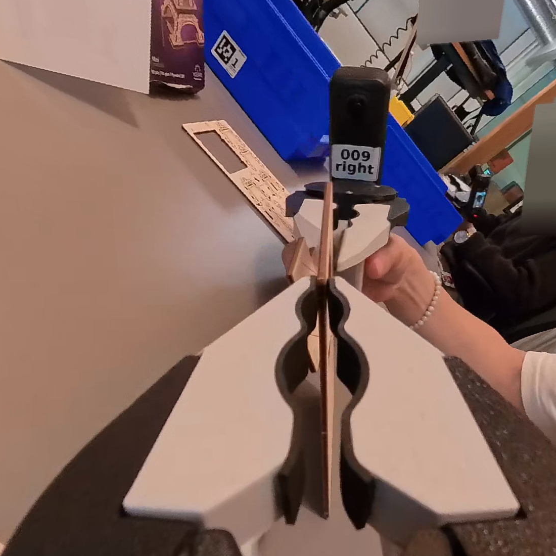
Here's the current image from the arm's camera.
How far does the surface at (x=412, y=396) lie from the point of view of this shot?
A: 8 millimetres B: 37 millimetres C: 81 millimetres D: 17 millimetres
C
From where the camera stands, is the surface at (x=291, y=331) or the surface at (x=51, y=229) closer?
A: the surface at (x=51, y=229) B: the surface at (x=291, y=331)
B
I'm trying to figure out if the surface at (x=88, y=192) or the surface at (x=449, y=497) is closer to the camera. Which?
A: the surface at (x=88, y=192) B: the surface at (x=449, y=497)
B
